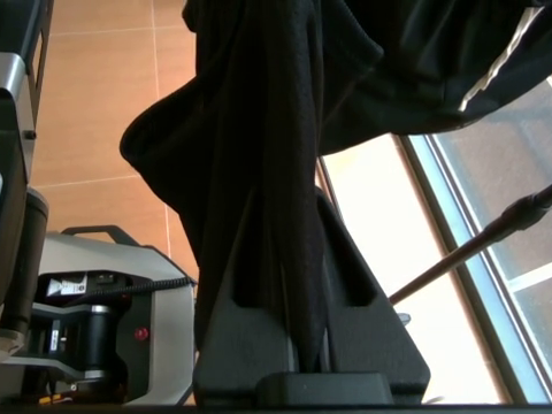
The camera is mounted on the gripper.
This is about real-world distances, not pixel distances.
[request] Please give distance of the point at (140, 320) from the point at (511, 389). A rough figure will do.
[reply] approximately 1.1 meters
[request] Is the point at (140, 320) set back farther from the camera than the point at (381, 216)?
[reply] no
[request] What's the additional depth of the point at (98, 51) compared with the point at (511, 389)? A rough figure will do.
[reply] approximately 0.4 meters
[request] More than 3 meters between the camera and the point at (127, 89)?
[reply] no
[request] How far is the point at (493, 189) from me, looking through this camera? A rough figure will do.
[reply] approximately 1.3 meters
